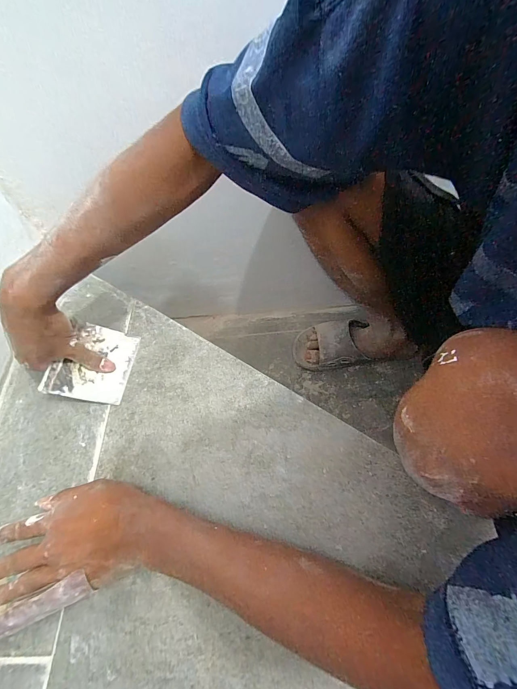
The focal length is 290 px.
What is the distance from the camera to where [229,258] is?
1.815 feet

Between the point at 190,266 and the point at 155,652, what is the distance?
1.698 feet

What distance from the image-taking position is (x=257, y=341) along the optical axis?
67.4cm

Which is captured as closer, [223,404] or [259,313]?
[223,404]

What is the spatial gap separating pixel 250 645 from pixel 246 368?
263 millimetres

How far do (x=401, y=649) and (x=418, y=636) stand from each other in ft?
0.048

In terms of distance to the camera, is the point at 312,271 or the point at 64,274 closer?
the point at 64,274

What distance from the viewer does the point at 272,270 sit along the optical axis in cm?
58.8

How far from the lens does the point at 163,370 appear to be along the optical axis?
38.6cm

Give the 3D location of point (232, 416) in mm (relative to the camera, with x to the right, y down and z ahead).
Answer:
(-31, 86, 352)

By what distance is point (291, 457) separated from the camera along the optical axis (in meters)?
0.330

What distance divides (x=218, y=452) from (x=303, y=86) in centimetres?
33.4

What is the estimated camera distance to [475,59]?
0.184m

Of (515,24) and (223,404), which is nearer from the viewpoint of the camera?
(515,24)

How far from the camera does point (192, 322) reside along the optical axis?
698 mm

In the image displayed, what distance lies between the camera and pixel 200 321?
0.701m

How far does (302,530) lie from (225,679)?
0.416 feet

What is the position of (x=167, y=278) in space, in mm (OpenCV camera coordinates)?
(-180, -132, 581)

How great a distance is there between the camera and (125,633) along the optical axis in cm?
26.0

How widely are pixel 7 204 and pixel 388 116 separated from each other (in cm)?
50.2

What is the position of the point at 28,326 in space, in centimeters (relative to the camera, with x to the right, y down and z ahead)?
(-23.7, -1.8, 30.2)

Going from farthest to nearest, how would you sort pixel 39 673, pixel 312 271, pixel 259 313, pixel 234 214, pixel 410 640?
pixel 259 313 → pixel 312 271 → pixel 234 214 → pixel 39 673 → pixel 410 640

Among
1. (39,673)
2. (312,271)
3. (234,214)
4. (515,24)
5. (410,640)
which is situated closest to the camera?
(515,24)
